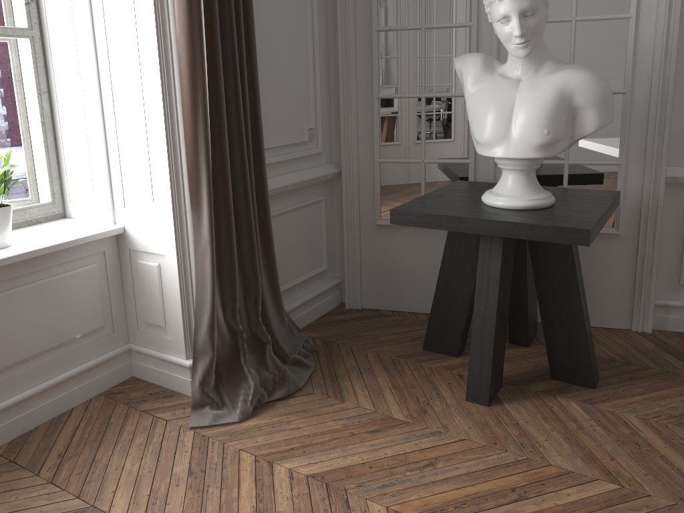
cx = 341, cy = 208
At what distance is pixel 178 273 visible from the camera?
92.5 inches

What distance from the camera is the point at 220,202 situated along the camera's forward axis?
2.32 m

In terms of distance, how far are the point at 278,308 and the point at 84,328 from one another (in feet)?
2.68

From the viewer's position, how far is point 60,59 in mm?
2452

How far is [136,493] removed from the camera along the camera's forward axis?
1.87 m

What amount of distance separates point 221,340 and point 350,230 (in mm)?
1084

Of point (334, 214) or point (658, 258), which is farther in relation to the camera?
point (334, 214)

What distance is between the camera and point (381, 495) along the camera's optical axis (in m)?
1.82

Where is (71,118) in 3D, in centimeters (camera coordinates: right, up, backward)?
(-114, 38, -249)

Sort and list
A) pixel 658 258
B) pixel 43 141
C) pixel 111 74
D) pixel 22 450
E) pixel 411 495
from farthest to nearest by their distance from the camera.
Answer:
1. pixel 658 258
2. pixel 43 141
3. pixel 111 74
4. pixel 22 450
5. pixel 411 495

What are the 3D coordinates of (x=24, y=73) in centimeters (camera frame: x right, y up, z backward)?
(-137, 58, -255)

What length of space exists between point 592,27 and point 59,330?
104 inches

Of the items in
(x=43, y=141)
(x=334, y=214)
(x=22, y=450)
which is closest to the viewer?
(x=22, y=450)

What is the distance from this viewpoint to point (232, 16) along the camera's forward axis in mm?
2255

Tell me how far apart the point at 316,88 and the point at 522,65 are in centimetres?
112

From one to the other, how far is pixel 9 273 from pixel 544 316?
6.81 ft

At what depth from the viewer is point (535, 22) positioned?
7.03 ft

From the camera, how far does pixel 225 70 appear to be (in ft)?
7.59

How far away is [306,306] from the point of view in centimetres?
311

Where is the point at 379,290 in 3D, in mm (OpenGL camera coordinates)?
(206, -457, -3278)

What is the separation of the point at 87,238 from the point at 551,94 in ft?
6.13

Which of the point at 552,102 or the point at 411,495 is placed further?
the point at 552,102
